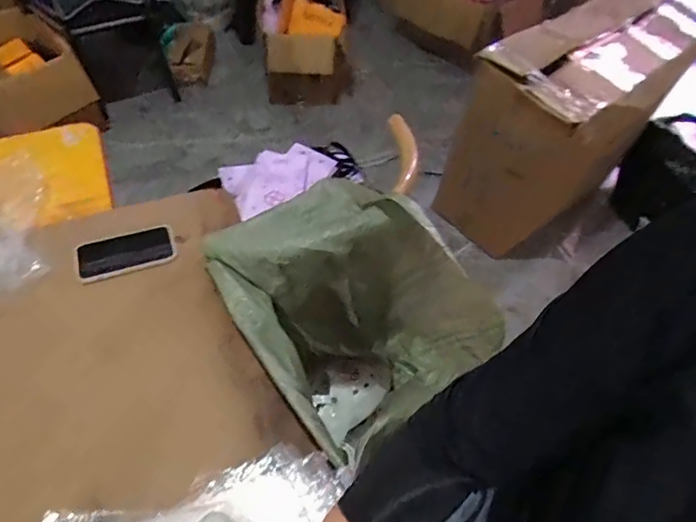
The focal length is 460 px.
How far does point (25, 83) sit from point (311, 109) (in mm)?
965

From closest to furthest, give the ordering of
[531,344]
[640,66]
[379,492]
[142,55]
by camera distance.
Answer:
[531,344], [379,492], [640,66], [142,55]

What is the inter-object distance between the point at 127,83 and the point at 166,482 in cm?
158.0

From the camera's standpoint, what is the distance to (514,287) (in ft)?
4.81

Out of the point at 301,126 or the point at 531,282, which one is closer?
the point at 531,282

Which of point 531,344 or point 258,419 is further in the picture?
point 258,419

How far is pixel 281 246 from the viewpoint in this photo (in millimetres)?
751

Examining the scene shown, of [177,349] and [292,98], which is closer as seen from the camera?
[177,349]

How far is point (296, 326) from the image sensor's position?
3.181 ft

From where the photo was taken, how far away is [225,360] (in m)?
0.72

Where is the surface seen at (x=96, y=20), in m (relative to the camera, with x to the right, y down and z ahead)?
(-0.821, -0.786, 1.499)

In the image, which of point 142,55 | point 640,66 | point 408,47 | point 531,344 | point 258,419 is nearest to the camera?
point 531,344

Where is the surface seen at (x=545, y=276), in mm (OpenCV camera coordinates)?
(631, 48, 1467)

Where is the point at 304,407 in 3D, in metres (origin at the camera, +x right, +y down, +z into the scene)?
(-0.062, 0.212, 0.664)

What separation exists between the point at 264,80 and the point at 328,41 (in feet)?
1.01

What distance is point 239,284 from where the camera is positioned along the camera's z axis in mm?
748

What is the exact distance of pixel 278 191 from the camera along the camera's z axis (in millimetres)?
975

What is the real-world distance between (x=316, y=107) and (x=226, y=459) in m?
1.46

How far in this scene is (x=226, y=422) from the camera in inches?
28.02

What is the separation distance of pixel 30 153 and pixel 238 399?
0.66 m

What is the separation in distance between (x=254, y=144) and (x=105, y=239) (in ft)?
3.35

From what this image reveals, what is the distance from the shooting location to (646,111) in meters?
1.40

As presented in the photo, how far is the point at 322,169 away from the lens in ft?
3.42
